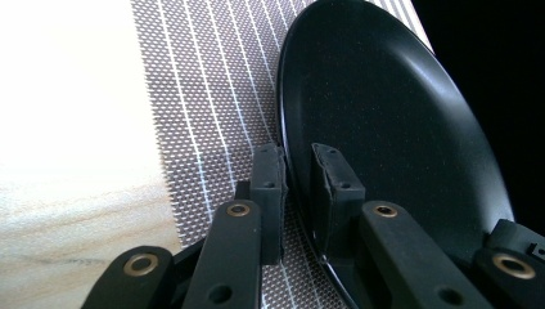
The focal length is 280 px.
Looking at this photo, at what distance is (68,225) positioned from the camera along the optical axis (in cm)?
8.2

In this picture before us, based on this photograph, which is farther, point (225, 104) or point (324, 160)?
point (225, 104)

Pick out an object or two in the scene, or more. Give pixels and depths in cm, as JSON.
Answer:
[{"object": "black plate", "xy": [386, 116], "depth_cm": 19.1}]

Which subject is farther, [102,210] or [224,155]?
[224,155]

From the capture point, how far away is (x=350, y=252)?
78mm

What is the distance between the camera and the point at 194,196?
0.348ft

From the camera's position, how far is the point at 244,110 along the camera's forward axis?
5.22 inches

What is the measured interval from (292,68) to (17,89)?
10.9 centimetres

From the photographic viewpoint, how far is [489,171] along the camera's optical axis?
216mm

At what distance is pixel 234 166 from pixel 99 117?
5.3 cm

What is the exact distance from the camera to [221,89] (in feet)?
0.423

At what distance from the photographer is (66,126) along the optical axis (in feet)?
0.295

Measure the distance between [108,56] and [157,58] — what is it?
0.018 meters

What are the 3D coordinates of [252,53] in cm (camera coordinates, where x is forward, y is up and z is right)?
(14.8, 5.4, -1.1)

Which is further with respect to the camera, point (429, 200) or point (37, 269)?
point (429, 200)

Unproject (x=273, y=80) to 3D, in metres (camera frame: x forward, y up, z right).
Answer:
(0.146, 0.039, 0.000)

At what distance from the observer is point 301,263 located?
123 mm

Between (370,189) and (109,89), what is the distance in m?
0.136
